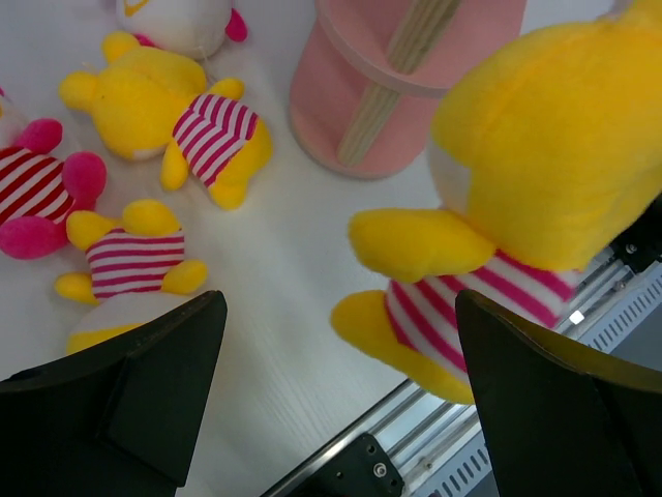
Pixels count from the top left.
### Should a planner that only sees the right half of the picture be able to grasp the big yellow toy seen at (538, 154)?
yes

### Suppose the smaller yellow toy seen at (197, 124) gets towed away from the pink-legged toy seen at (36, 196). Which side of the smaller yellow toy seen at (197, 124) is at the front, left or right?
right

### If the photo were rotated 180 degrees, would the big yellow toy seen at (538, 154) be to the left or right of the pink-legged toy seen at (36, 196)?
left

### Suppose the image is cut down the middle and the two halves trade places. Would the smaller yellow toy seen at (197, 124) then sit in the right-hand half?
yes

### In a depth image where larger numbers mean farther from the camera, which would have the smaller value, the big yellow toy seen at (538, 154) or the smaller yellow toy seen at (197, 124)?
the big yellow toy

